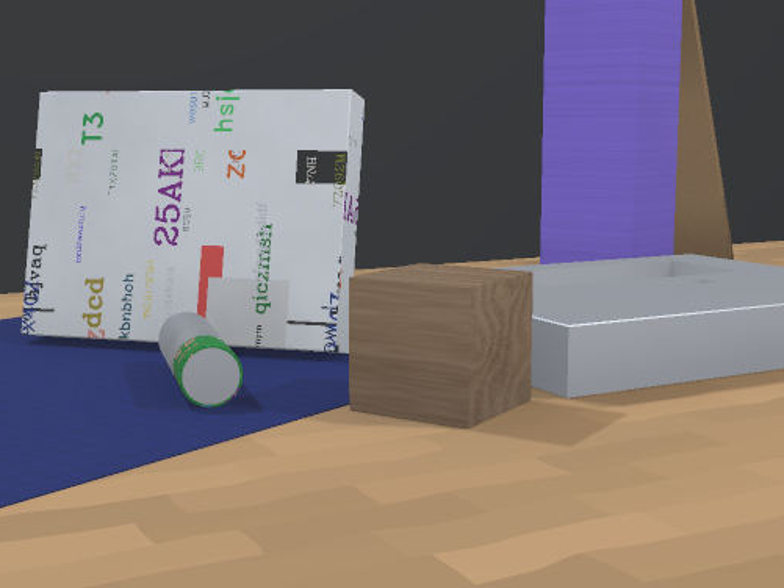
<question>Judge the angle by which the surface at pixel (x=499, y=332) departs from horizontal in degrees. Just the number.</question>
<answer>90</answer>
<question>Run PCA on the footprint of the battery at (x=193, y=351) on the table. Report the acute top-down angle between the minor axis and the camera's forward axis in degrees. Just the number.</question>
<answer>74</answer>
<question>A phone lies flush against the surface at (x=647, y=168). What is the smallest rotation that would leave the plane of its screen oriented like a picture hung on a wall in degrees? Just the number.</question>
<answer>0</answer>
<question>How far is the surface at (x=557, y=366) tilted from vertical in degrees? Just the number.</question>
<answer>0</answer>
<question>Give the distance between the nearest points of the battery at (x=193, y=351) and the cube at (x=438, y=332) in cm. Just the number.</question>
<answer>3.6</answer>
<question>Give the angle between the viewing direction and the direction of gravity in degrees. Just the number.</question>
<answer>82</answer>
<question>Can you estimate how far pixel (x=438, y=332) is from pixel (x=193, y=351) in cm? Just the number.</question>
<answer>8.2</answer>
